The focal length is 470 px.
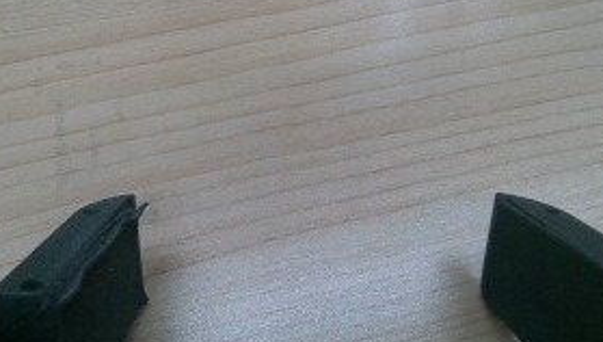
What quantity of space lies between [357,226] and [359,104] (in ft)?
0.123

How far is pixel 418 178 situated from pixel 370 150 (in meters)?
0.014

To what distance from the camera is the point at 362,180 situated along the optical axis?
0.124 metres

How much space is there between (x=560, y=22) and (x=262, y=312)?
5.15 inches

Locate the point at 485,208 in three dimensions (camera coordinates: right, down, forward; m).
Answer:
(0.046, 0.010, 0.123)

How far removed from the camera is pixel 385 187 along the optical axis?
12.4cm

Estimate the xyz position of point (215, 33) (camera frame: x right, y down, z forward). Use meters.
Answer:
(-0.027, -0.043, 0.147)

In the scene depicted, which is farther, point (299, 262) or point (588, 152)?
point (588, 152)

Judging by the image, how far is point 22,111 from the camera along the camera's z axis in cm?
12.8

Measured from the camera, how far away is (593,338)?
7.1 centimetres

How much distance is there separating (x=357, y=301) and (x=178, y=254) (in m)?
0.044

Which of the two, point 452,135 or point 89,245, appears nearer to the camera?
point 89,245

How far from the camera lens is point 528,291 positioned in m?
0.084

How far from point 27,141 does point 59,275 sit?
79mm

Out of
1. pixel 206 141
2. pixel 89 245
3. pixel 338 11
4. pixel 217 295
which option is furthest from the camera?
pixel 338 11

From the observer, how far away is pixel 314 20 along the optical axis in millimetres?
152

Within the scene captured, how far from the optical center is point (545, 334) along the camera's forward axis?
0.080 m

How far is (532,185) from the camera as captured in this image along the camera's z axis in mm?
127

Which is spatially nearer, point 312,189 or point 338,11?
point 312,189

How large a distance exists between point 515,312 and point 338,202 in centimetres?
4.8

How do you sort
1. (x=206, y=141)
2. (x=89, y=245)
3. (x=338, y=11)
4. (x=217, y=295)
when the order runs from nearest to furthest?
(x=89, y=245) → (x=217, y=295) → (x=206, y=141) → (x=338, y=11)

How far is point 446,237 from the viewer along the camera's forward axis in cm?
11.8

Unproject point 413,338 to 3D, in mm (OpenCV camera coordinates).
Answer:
(25, 37, 105)
